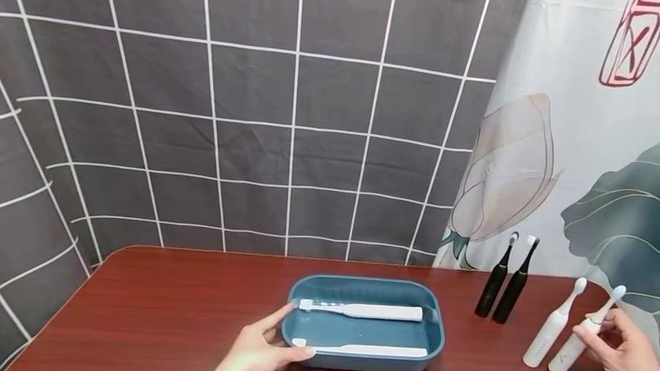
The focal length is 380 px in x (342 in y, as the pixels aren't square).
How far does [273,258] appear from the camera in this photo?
77.8 cm

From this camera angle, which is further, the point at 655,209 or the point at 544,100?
the point at 655,209

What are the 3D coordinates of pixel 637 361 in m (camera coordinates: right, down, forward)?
(0.381, 0.242, 0.439)

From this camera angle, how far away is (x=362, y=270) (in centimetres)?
78.9

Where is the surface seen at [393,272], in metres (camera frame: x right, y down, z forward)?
(0.133, 0.202, 0.784)

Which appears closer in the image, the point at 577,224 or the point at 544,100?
the point at 544,100

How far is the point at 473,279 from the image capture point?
30.33 inches

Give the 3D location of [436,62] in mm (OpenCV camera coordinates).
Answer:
(159, -203, 570)

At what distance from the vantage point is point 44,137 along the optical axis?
0.627m

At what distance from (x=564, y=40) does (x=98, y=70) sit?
683 mm

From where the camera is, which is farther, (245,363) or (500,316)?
(500,316)

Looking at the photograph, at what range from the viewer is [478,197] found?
0.697 meters

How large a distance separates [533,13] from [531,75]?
0.307ft

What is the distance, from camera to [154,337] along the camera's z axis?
58.6 centimetres

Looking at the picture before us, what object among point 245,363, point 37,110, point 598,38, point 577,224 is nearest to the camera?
point 245,363

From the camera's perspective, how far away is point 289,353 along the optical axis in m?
0.498

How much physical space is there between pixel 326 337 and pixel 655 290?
579mm

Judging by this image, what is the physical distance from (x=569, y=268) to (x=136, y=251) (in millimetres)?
862

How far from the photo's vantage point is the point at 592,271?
0.765 m

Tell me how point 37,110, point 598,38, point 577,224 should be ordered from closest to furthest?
point 598,38 → point 37,110 → point 577,224

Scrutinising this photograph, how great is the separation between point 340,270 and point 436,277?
20.1cm

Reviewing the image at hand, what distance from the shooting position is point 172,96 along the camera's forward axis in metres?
0.616

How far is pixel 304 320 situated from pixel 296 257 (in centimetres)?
15.9
